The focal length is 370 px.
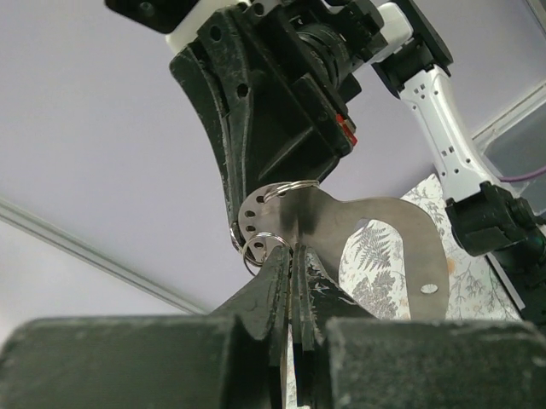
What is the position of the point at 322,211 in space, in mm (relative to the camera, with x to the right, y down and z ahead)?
(20, 3, 150)

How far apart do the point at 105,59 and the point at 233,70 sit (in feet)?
1.951

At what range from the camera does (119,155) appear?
78.9 cm

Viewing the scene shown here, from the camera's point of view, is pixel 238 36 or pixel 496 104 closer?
pixel 238 36

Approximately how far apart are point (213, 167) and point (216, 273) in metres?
0.323

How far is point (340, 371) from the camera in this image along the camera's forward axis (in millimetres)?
32

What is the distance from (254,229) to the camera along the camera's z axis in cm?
16.4

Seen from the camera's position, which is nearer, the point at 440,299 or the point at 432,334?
the point at 432,334

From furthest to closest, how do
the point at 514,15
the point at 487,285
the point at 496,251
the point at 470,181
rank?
the point at 514,15, the point at 487,285, the point at 496,251, the point at 470,181

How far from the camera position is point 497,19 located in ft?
1.922

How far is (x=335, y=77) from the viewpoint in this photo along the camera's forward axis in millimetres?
249

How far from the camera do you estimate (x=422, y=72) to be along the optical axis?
487mm

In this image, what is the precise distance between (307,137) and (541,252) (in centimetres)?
42.1

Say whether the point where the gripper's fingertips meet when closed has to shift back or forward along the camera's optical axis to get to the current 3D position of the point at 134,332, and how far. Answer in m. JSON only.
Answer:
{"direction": "back", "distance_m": 0.115}

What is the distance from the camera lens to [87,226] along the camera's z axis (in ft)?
2.958

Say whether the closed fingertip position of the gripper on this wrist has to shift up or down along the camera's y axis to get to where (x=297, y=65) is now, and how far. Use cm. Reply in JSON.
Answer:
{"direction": "up", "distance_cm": 9.7}

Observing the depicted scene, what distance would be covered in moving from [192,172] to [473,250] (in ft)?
1.886

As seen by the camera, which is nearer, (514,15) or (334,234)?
(334,234)

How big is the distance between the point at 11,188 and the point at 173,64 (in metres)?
0.828

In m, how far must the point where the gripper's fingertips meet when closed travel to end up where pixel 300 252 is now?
0.018

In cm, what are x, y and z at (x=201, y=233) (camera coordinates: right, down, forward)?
(-16.9, 6.9, 89.9)

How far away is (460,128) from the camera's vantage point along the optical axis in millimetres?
456

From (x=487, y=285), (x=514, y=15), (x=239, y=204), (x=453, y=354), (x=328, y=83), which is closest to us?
(x=453, y=354)

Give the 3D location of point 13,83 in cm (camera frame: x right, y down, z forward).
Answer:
(-47.6, -22.4, 71.1)

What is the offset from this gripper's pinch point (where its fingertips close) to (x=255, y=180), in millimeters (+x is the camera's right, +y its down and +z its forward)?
(-18, -32, 26)

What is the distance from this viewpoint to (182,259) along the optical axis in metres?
0.954

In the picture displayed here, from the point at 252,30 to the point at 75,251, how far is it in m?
0.888
